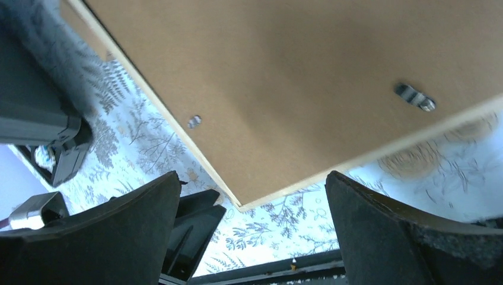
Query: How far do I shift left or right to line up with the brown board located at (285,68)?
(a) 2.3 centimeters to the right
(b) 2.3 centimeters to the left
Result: (a) 2.3 centimeters to the right
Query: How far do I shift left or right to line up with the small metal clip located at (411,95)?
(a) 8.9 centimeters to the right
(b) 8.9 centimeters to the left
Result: (a) 8.9 centimeters to the right
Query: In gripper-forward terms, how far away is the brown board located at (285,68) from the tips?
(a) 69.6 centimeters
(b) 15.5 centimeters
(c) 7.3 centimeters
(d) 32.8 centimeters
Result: (c) 7.3 centimeters
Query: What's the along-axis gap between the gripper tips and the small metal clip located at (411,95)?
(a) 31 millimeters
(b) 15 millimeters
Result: (a) 31 millimeters
